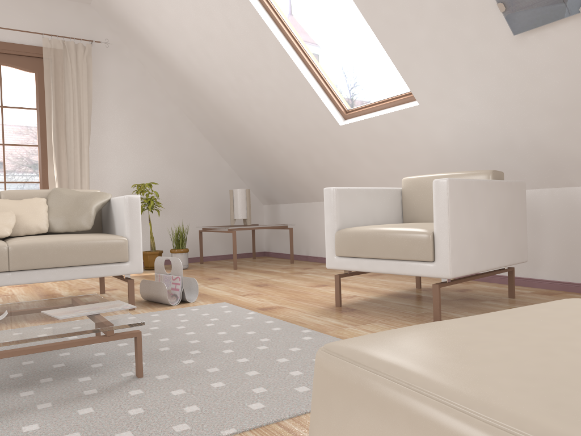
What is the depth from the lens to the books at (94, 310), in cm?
179.6
